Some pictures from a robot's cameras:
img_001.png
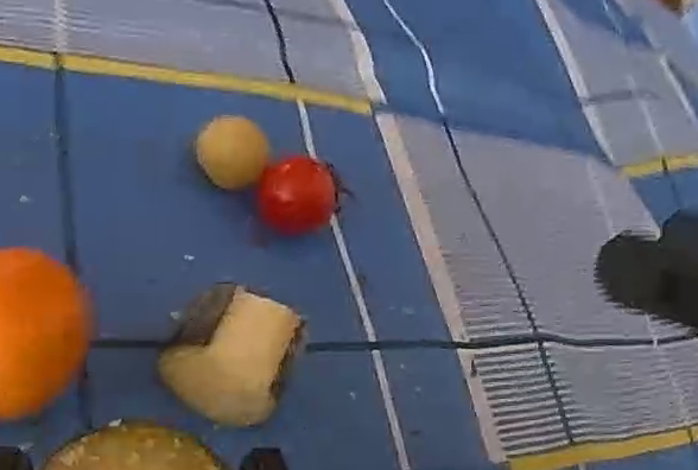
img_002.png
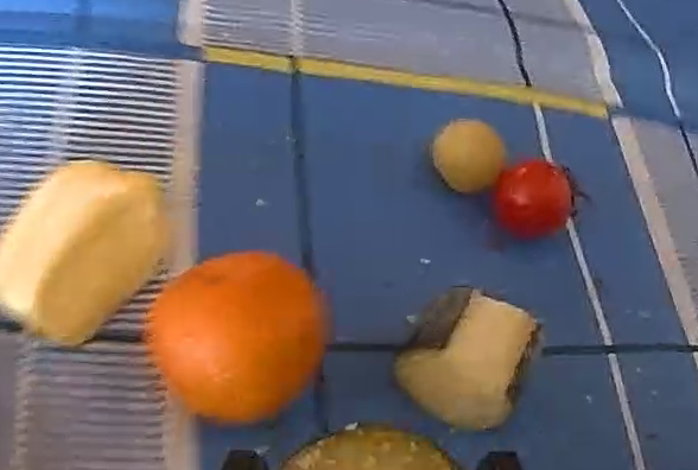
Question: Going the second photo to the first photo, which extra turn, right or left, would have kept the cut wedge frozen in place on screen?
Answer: Left.

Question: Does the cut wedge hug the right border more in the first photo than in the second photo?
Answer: No.

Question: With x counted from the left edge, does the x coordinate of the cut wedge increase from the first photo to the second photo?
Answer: Yes.

